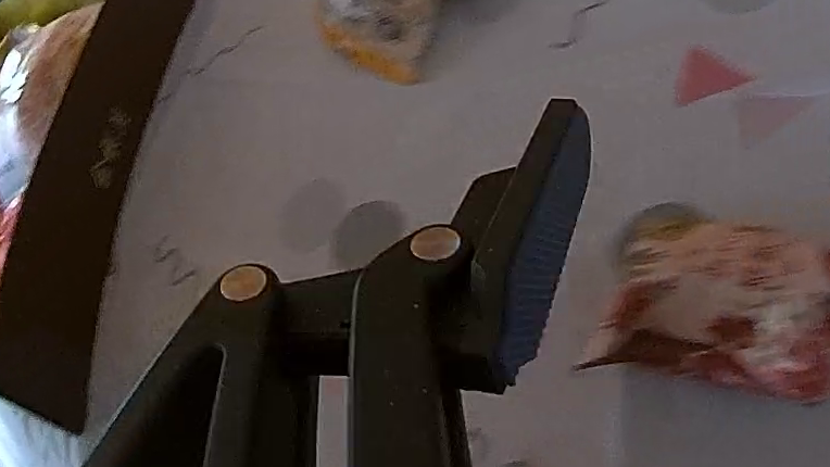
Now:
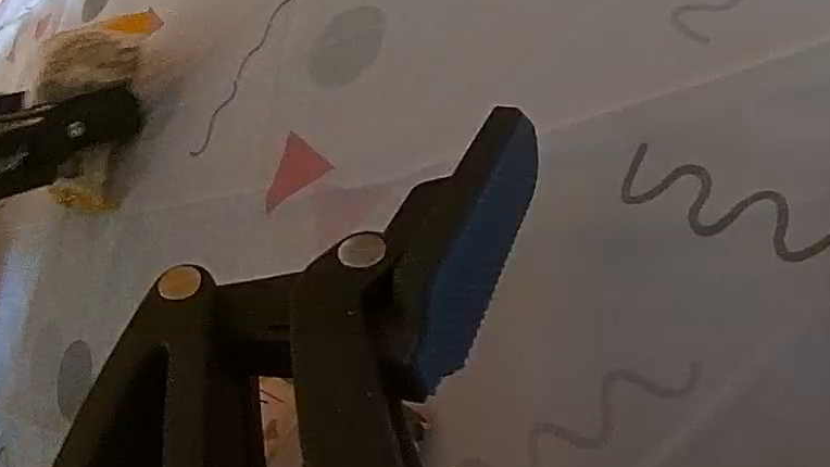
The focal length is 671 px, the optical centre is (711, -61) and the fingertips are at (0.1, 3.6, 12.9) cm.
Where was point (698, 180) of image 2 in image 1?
out of view
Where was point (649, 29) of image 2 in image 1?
out of view
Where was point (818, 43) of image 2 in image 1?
out of view
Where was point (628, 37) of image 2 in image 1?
out of view
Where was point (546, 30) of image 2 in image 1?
out of view
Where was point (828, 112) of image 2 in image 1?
out of view
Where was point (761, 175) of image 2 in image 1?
out of view
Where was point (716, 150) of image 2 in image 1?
out of view
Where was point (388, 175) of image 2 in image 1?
[812, 91]
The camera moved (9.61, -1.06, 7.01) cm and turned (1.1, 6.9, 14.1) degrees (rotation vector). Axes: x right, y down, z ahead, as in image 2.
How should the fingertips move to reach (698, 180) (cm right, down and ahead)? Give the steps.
In image 1: out of view, so can't triangulate
Depth ≈ 12.3 cm
Right of the camera ≈ -0.3 cm
Down from the camera ≈ 4.6 cm
Offset = (right, down, depth) - fingertips = (-0.3, 4.6, 12.3) - (0.1, 3.6, 12.9) = (-0.4, 1.0, -0.6) cm
Between the fingers? yes
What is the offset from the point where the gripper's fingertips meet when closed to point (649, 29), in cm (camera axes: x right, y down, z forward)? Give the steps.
In image 1: out of view, so can't triangulate
Depth ≈ 15.5 cm
Right of the camera = (x - centre x) × depth / focal length = (649 - 711) × 15.5 / 671 = -1.4 cm
Down from the camera = (y - centre y) × depth / focal length = (29 - (-61)) × 15.5 / 671 = 2.1 cm
Offset = (right, down, depth) - fingertips = (-1.4, 2.1, 15.5) - (0.1, 3.6, 12.9) = (-1.5, -1.5, 2.6) cm
Between the fingers? no
